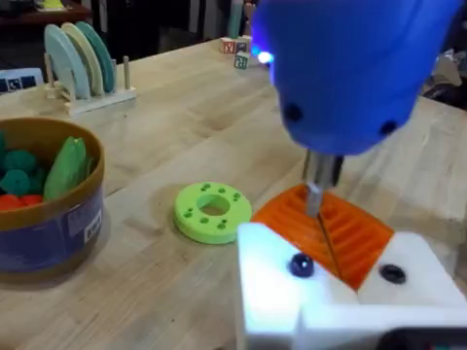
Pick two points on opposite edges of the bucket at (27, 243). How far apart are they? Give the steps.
Real span: about 15.4 cm
Opposite edges: (10, 120), (10, 281)
Span in the image = 281 - 120 = 161 px
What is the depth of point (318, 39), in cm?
8.0
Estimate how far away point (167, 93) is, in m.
0.67
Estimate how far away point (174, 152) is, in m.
0.52
